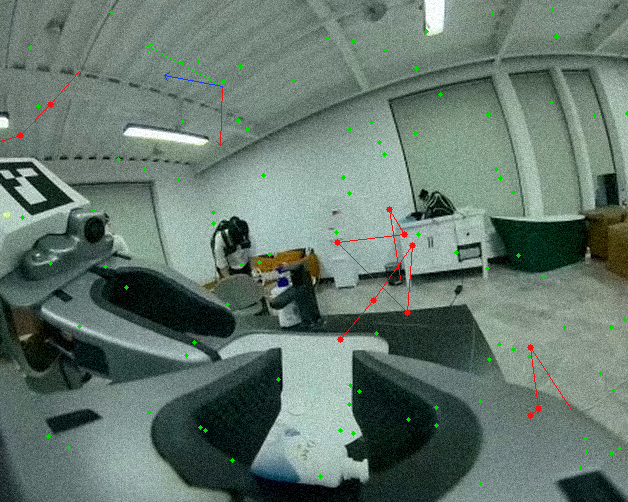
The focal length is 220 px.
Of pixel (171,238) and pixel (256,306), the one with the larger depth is pixel (171,238).
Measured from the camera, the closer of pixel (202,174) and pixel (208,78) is pixel (208,78).
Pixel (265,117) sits 3.21 meters from the camera.
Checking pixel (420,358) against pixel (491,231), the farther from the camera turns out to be pixel (491,231).
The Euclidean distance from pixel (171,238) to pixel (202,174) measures 1.51 meters.
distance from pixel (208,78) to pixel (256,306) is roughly 2.56 meters
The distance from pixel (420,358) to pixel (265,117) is 3.87 meters.
